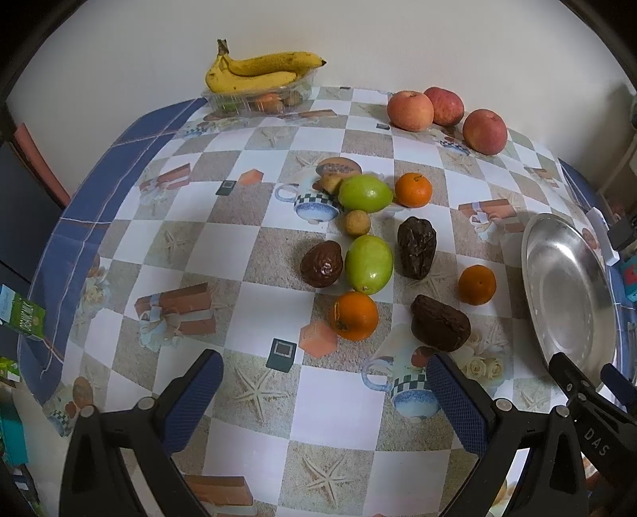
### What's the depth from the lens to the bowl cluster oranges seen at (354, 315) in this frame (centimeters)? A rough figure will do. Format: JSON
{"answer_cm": 16}

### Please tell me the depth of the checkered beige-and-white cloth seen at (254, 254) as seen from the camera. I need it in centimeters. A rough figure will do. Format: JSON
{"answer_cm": 22}

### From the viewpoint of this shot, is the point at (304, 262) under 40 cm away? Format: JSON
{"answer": true}

